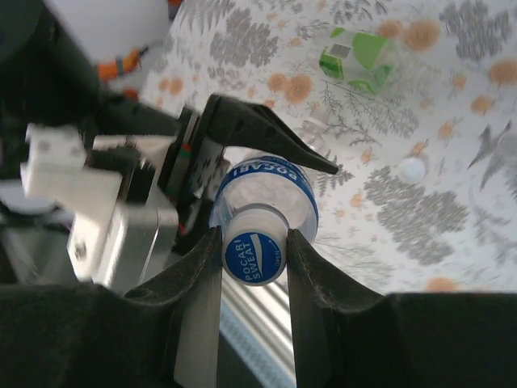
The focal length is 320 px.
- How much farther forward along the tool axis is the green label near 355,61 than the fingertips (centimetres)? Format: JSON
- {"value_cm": 28.3}
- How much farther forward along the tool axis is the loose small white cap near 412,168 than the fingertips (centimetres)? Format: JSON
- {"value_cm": 19.0}
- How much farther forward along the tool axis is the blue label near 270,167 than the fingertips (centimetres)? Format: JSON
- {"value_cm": 4.4}
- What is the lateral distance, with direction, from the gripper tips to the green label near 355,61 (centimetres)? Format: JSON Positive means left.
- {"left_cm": -11.5}
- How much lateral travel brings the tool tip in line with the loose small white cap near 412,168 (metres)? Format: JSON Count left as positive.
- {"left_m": -0.186}
